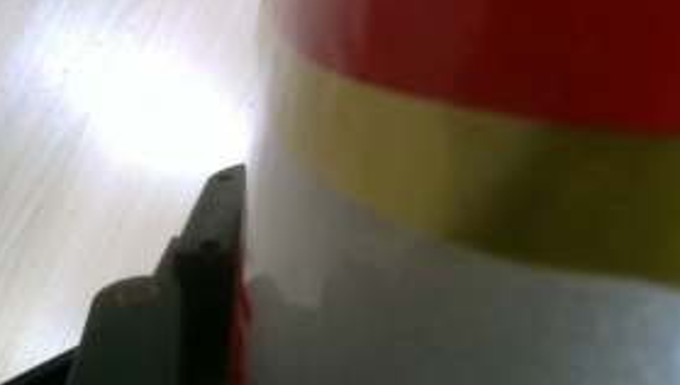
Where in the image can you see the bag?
(544, 159)

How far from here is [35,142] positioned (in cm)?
22.2

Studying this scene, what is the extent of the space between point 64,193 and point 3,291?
0.054m

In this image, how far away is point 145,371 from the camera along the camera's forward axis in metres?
0.061

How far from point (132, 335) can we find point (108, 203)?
272mm

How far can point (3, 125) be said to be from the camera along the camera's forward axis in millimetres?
199

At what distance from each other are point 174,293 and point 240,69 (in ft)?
1.244

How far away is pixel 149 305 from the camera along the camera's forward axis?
0.072 meters

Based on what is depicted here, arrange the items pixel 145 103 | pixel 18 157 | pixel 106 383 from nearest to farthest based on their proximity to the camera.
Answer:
pixel 106 383 < pixel 18 157 < pixel 145 103

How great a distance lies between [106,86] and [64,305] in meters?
0.140

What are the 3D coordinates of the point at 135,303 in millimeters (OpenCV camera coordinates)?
(-29, 15, 72)

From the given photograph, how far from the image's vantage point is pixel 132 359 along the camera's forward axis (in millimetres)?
63

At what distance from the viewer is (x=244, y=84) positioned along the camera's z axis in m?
0.453

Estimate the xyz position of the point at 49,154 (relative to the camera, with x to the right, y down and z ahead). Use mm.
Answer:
(-135, -18, 236)

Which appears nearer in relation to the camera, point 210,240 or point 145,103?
point 210,240

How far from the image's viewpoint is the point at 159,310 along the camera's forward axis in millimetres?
72

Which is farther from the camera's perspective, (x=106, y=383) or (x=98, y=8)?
(x=98, y=8)

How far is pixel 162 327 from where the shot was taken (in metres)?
0.069
